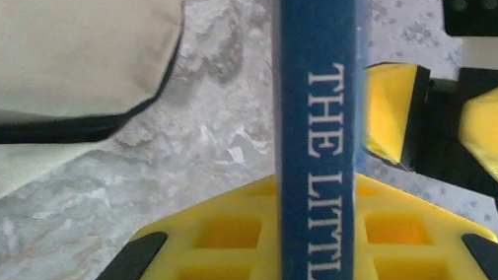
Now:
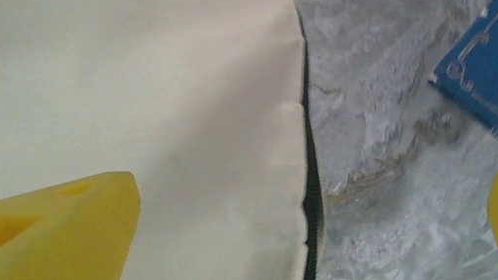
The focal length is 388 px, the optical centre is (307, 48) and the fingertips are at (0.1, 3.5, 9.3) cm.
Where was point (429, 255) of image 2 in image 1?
[198, 144]
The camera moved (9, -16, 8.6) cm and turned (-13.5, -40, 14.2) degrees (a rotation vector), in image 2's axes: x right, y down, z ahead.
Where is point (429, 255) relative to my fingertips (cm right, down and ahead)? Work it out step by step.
In image 1: (198, 144)
Lens distortion: small
With the camera's turn undone = (198, 144) rotated by (13.5, 40, -14.2) degrees = (497, 40)
Disparity in y = 40 − 255 = -215 px
Pixels from centre = 40 − 48 = -8 px
Depth = (focal length × move down − pixels from centre × move ahead) ÷ disparity = (388 × (-16) − (-8) × 8.6) ÷ (-215) = (-6208 − (-68.8)) ÷ (-215) = -6139.2 ÷ (-215) = 28.6 cm
Right of the camera ≈ 9.1 cm
Down from the camera ≈ 15.4 cm
From the fingertips = (right, down, depth) − fingertips = (9.1, 15.4, 28.6) − (0.1, 3.5, 9.3) = (9.0, 11.9, 19.3) cm
Between the fingers? no
